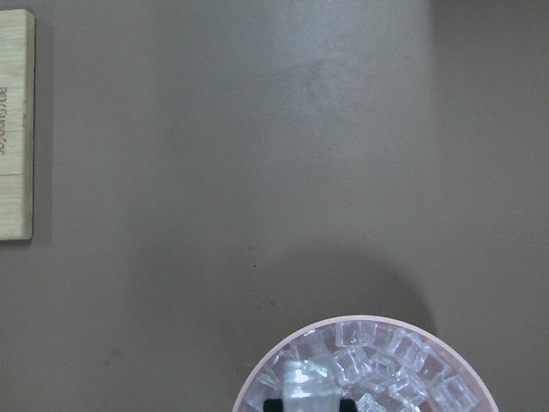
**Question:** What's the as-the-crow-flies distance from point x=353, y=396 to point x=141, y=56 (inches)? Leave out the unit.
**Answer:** 15.2

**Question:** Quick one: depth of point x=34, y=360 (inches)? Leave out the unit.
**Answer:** 15.5

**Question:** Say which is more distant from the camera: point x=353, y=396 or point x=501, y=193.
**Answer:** point x=501, y=193

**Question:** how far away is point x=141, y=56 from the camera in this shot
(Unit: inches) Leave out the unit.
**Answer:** 16.4

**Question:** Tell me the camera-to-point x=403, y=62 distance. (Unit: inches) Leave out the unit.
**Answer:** 15.7

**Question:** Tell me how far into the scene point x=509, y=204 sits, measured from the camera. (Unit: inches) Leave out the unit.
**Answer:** 14.9

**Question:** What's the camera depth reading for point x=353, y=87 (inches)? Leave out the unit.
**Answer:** 15.7

